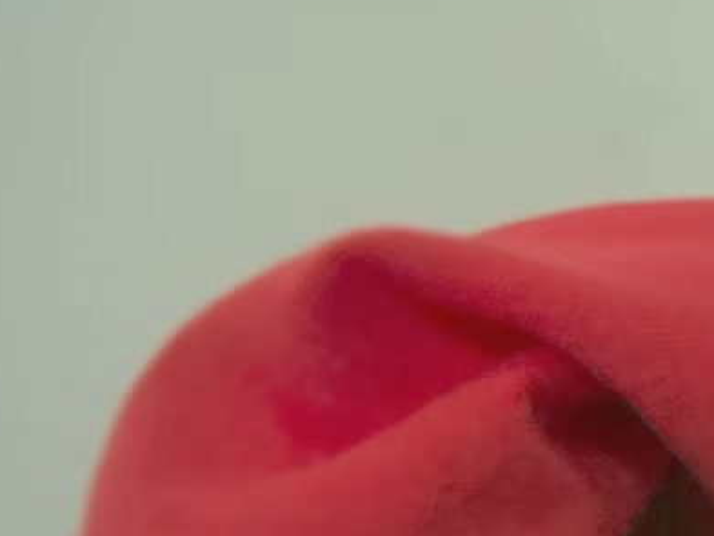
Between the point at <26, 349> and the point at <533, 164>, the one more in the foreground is the point at <26, 349>.
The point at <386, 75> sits 43 centimeters from the camera.
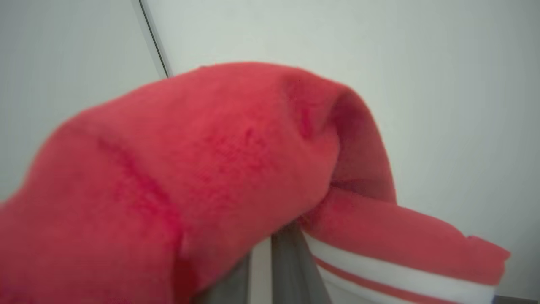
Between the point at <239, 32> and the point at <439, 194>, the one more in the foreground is the point at <439, 194>.
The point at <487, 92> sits 32 centimeters from the camera.
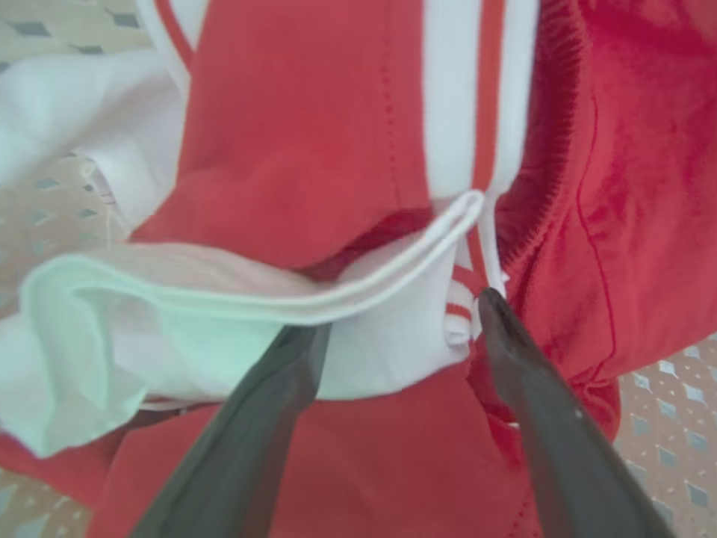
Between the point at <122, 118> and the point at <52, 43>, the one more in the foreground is the point at <52, 43>.
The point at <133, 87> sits 12 centimeters from the camera.
